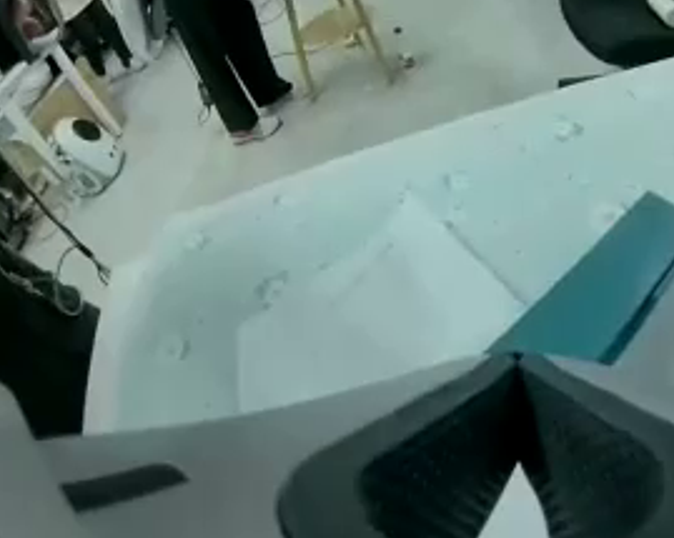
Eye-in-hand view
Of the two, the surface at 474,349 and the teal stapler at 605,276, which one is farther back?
the surface at 474,349
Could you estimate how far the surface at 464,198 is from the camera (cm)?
about 22.2 cm
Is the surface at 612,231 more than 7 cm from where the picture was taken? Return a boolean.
true
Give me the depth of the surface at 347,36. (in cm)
about 151.1 cm
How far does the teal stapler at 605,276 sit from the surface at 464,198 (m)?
about 0.114 m
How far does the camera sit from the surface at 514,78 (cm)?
about 133.1 cm
